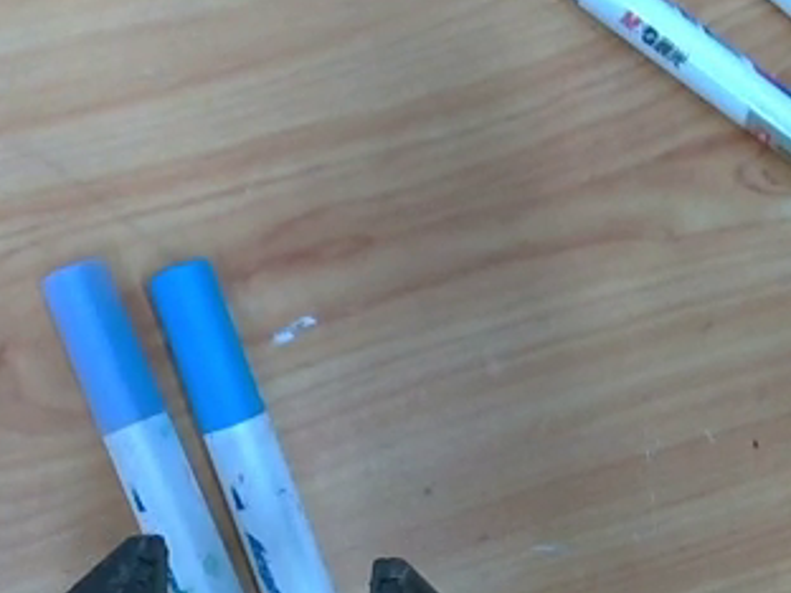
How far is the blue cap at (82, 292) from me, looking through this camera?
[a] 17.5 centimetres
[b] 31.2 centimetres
a
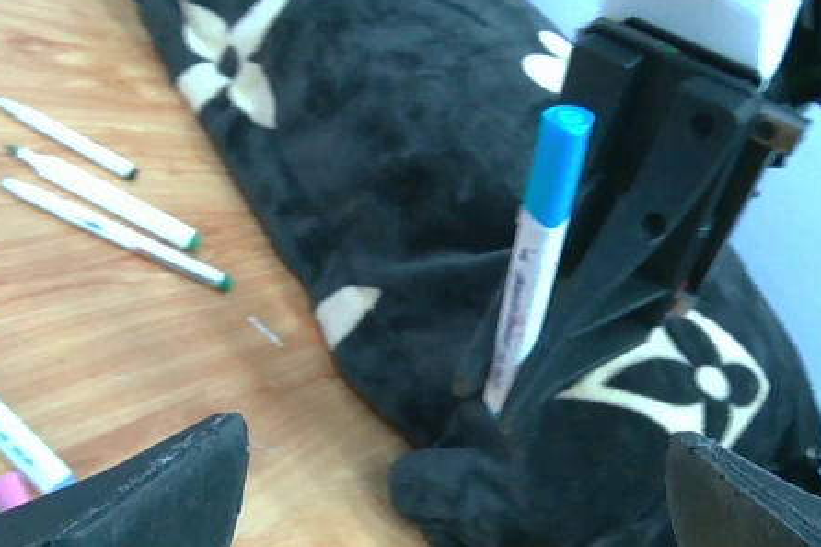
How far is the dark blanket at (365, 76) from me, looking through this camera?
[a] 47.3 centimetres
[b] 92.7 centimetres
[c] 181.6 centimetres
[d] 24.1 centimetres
a
